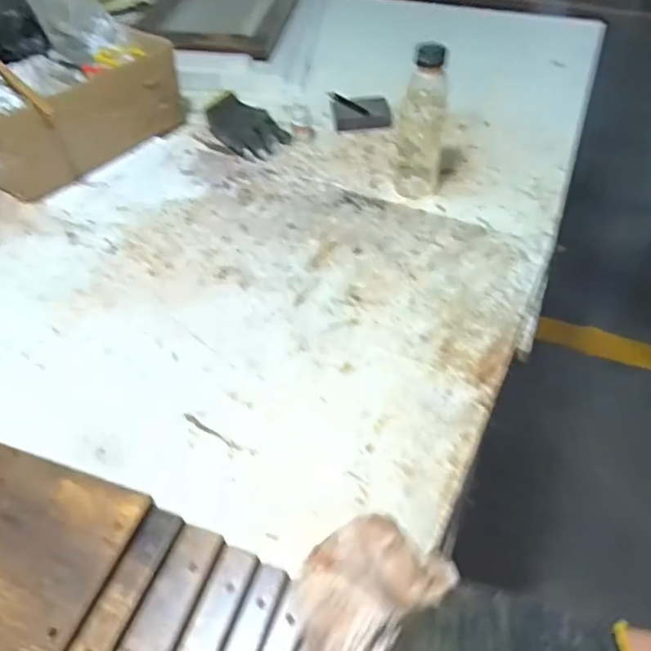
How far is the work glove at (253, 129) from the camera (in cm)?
94.7
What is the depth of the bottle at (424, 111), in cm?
77.3
